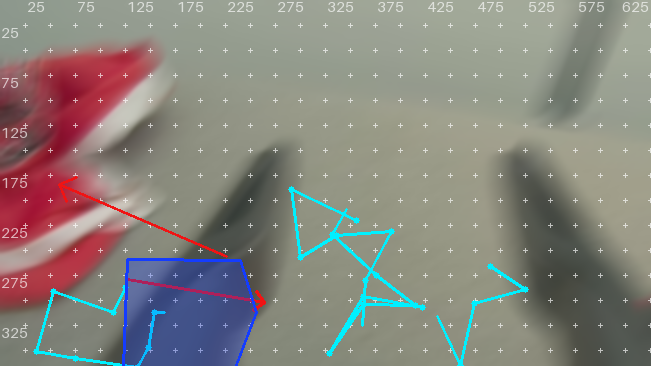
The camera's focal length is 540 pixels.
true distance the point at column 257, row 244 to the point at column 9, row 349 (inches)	9
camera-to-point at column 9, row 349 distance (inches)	10
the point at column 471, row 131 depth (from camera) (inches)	18
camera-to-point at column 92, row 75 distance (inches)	13
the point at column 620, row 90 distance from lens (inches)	31
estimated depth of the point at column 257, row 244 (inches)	3
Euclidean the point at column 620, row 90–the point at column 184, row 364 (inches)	35
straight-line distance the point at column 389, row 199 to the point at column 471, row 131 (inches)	6
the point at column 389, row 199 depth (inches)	14
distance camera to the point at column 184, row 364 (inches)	3
